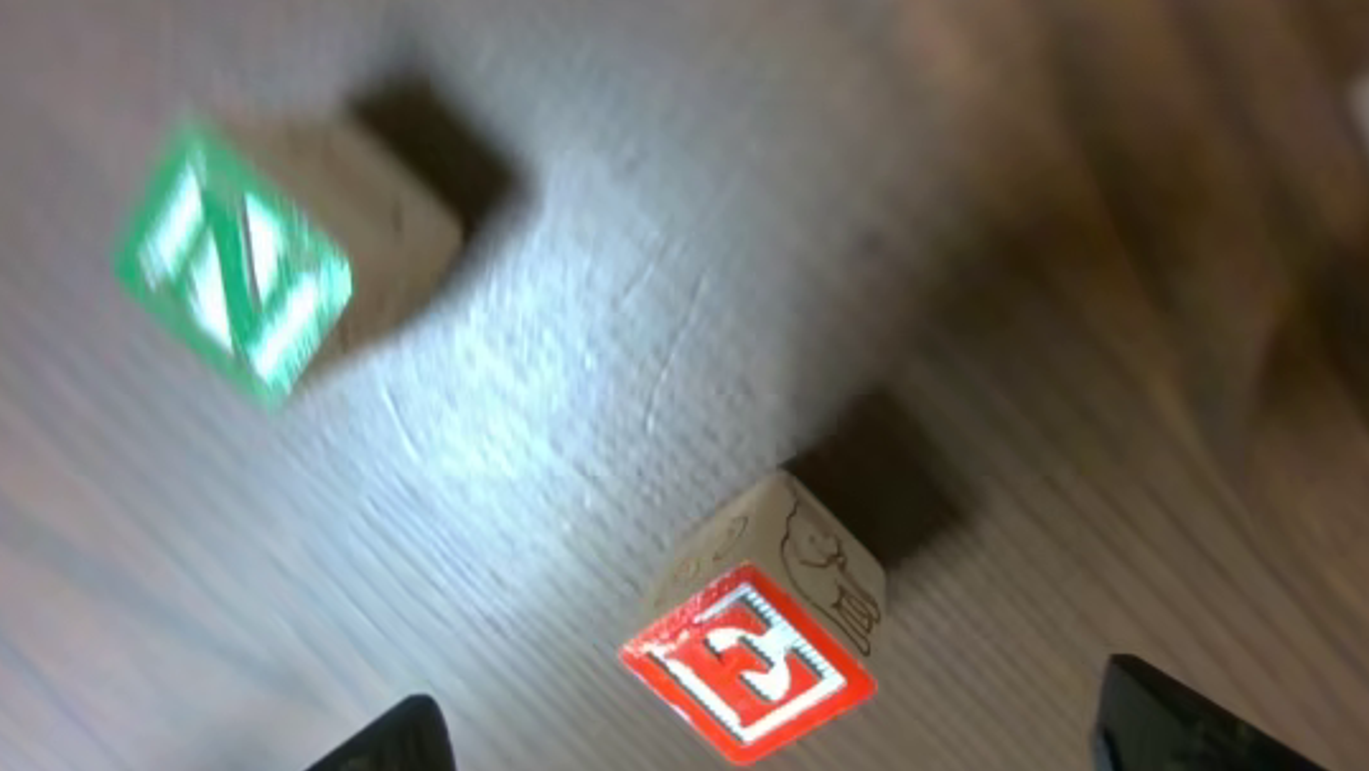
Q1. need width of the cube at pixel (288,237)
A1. 0.043m

